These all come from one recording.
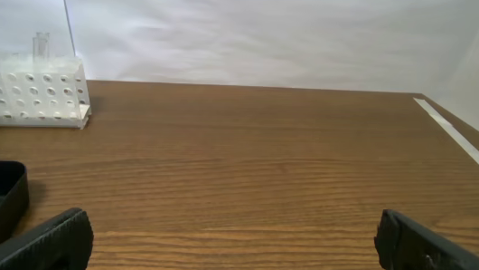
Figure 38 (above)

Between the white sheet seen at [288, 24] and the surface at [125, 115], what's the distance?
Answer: roughly 13.9 in
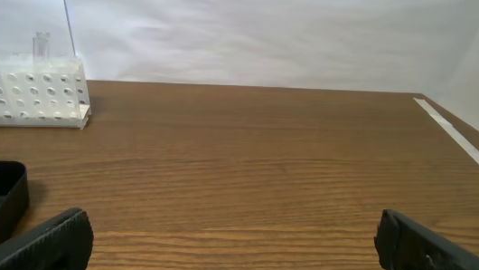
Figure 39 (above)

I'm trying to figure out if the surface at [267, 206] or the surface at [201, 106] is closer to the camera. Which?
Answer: the surface at [267, 206]
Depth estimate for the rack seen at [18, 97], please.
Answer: roughly 16.1 in
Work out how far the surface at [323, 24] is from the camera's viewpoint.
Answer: roughly 23.3 in
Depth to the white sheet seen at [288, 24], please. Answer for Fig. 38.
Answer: roughly 22.9 in
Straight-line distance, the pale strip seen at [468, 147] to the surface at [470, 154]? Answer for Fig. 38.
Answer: roughly 1.0 in
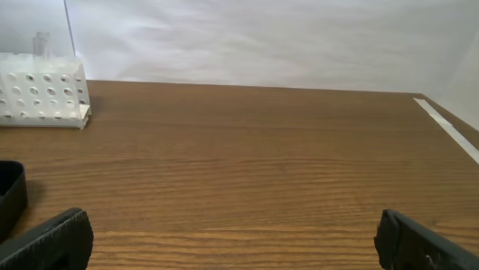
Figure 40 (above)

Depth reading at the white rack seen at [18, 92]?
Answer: roughly 16.0 in
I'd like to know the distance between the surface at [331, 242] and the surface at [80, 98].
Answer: roughly 15.7 in
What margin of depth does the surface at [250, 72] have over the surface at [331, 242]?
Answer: roughly 12.3 in
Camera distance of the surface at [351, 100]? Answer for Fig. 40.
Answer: roughly 25.5 in
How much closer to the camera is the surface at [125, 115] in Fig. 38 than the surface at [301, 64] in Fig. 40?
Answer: 5.7 in
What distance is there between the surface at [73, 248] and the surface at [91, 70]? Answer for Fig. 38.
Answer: roughly 22.5 in
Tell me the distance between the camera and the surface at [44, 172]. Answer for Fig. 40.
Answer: roughly 13.9 in
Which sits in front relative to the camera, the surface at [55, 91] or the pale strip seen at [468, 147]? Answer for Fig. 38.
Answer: the surface at [55, 91]
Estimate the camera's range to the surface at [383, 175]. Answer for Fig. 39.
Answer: roughly 16.9 in
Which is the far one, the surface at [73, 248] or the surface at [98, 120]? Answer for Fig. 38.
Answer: the surface at [98, 120]
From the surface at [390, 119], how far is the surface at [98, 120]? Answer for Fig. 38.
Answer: roughly 21.0 in
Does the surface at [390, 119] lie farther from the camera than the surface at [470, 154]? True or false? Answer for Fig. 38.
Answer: true
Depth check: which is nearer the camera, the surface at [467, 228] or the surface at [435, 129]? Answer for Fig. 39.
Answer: the surface at [467, 228]
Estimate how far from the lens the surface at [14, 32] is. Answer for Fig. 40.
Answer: roughly 20.7 in
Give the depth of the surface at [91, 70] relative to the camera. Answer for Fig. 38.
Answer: roughly 22.9 in
